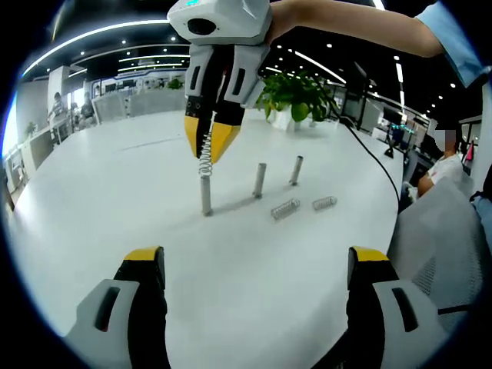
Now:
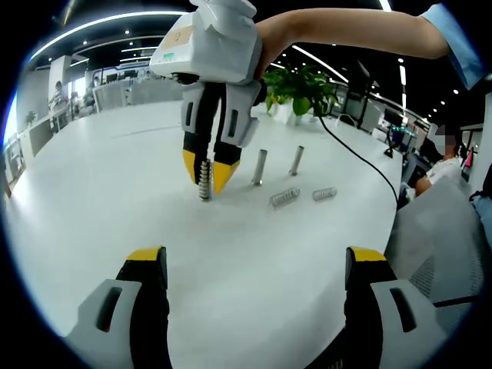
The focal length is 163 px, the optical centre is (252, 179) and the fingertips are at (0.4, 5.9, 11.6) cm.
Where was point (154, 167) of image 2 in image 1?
[156, 181]
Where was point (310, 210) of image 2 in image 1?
[310, 220]
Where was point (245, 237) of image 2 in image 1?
[246, 249]
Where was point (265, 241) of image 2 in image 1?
[266, 253]
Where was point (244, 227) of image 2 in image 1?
[245, 239]
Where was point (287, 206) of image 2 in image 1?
[287, 217]
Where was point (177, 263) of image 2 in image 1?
[177, 275]
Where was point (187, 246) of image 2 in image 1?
[189, 258]
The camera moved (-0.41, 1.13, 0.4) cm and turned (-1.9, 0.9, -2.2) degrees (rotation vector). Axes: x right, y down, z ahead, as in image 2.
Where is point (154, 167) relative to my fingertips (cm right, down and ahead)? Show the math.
Match in image 1: (156, 181)
Lens distortion: too large to triangulate
Estimated depth ≈ 25.2 cm
Right of the camera ≈ -17.4 cm
Down from the camera ≈ -2.1 cm
From the fingertips = (right, down, depth) − fingertips = (-17.4, -2.1, 25.2) − (0.4, 5.9, 11.6) = (-17.8, -8.0, 13.6) cm
If I closed now, would that point be between the fingertips? no
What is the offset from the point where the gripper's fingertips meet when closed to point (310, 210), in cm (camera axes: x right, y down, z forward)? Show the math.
Match in image 1: (310, 220)
Lens distortion: small
Corrected for the turn = (310, 220) rotated by (1.9, -0.9, 2.2) degrees = (305, 216)
Shift in y = 216 − 210 = 6 px, too small to triangulate
Estimated depth ≈ 23.0 cm
Right of the camera ≈ 8.6 cm
Down from the camera ≈ 4.6 cm
From the fingertips = (right, down, depth) − fingertips = (8.6, 4.6, 23.0) − (0.4, 5.9, 11.6) = (8.2, -1.3, 11.4) cm
If I closed now, would that point be between the fingertips? no
